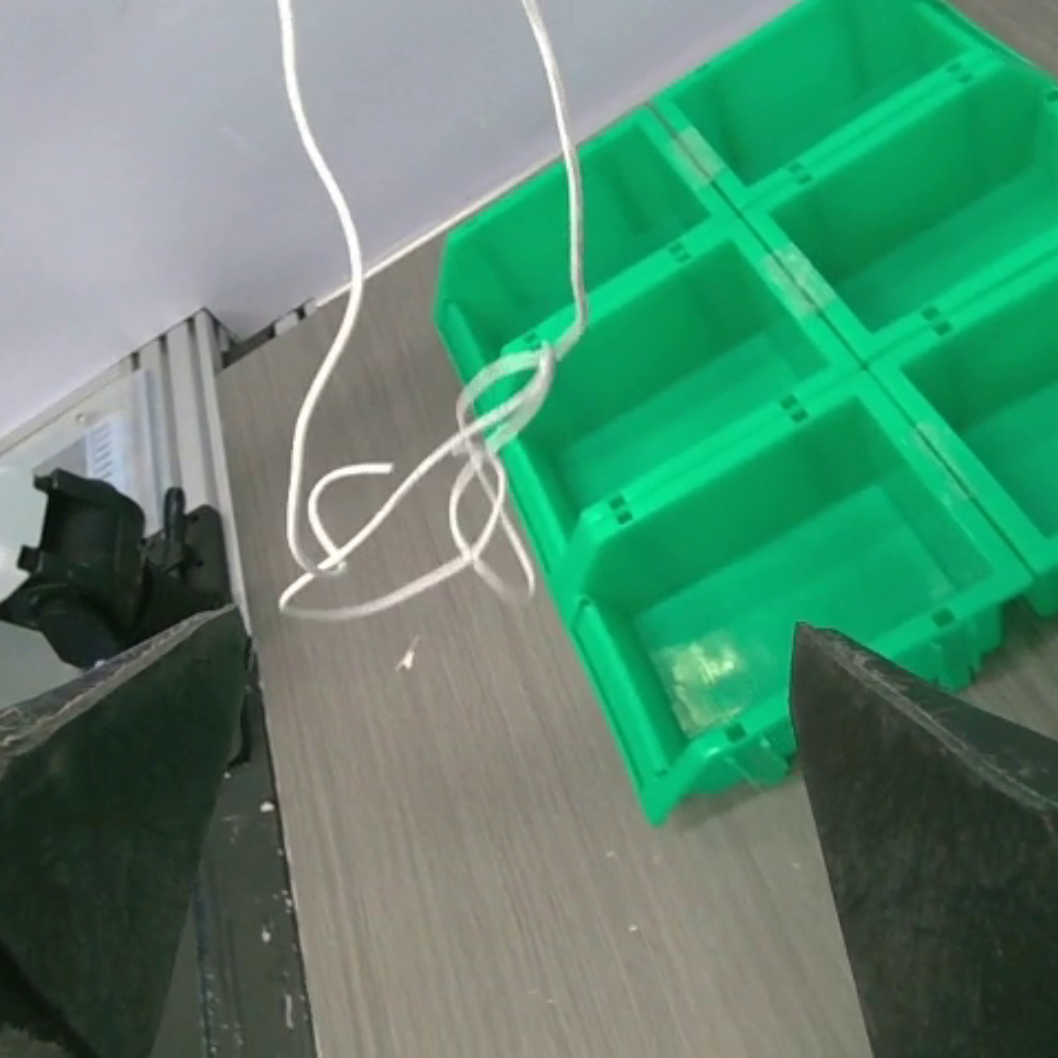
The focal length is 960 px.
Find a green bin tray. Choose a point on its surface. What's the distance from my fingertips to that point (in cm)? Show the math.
Where the fingertips would meet: pixel (512, 640), depth ~ 14.9 cm
Green bin tray: pixel (821, 530), depth ~ 47.2 cm
Forward = object depth - fingertip depth = 47.2 - 14.9 = 32.3 cm
Right of the fingertips ~ 14.6 cm
Down from the fingertips ~ -1.8 cm
Straight-line distance = sqrt(forward**2 + right**2 + down**2) = sqrt(32.3**2 + 14.6**2 + (-1.8)**2) = 35.5 cm
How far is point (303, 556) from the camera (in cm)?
62.1
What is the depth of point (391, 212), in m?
0.779
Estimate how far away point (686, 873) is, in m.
0.428
